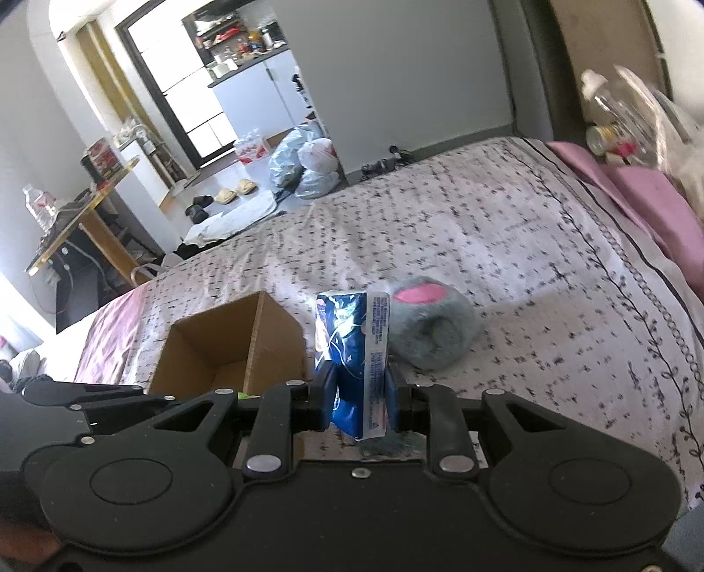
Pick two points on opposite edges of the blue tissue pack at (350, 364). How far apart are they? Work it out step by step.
Real size ≈ 6.5 cm
Endpoints: (349, 435), (353, 291)
Size in the image = √((353 - 349)² + (435 - 291)²) = 144 px
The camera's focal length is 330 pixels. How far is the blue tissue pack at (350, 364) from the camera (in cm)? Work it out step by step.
Depth = focal length · real size / size in the image = 330 · 6.5 / 144 = 14.9 cm
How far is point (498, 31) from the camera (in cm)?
107.6
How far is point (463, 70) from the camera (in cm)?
124.1
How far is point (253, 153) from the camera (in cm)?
238.6
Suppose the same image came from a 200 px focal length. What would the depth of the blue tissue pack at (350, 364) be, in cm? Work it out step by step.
Depth = focal length · real size / size in the image = 200 · 6.5 / 144 = 9.0 cm
